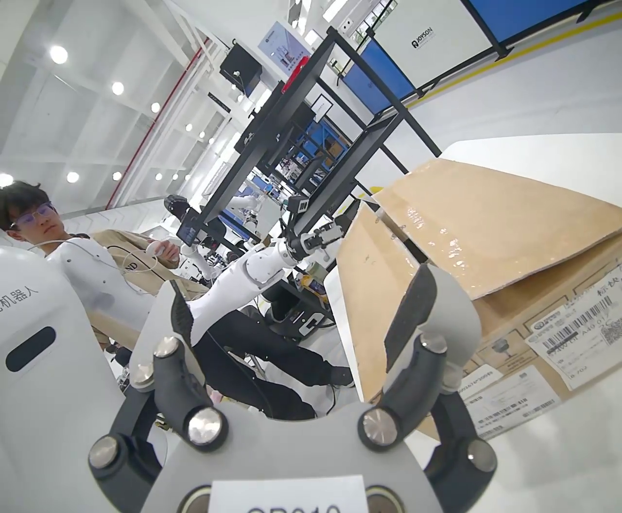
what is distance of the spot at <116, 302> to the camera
It's roughly 48.3 centimetres from the lens.
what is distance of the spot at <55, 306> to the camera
It's roughly 30.2 centimetres from the lens.
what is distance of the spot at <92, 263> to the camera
It's roughly 44.7 centimetres from the lens.
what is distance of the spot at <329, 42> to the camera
It's roughly 68.4 centimetres from the lens.
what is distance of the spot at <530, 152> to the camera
It's roughly 43.3 centimetres from the lens.
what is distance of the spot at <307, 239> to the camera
It's roughly 54.7 centimetres from the lens.
